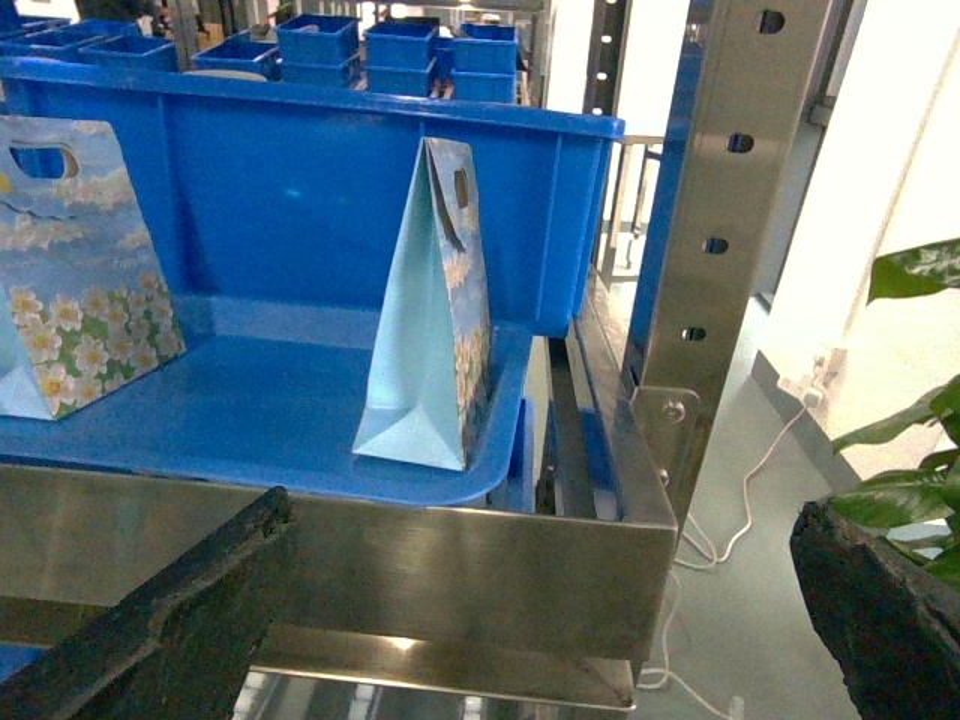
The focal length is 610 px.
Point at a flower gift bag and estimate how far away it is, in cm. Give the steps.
Pixel: (83, 287)
Endpoints: (92, 120), (92, 402)
Apparent size = 402 - 120 = 282 px
Real size ≈ 17.2 cm
Distance from the camera = focal length × real size / apparent size = 610 × 17.2 / 282 = 37.2 cm
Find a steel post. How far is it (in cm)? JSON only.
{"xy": [735, 225], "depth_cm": 29.6}
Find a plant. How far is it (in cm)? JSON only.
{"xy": [915, 270], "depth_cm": 84.3}
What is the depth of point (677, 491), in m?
0.38
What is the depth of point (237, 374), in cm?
40.9
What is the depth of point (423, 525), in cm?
23.5
